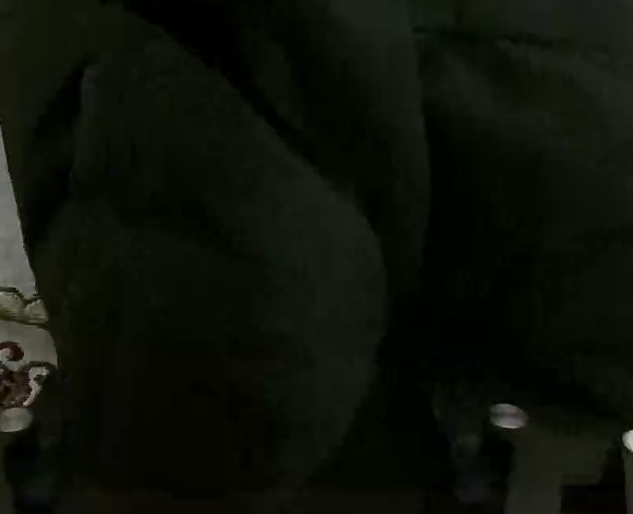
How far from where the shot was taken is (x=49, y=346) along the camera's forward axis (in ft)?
0.339

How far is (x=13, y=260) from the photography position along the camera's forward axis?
0.328 feet

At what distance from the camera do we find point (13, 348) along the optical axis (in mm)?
98

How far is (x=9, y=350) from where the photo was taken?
0.098m

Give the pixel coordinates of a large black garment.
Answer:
[265,88]
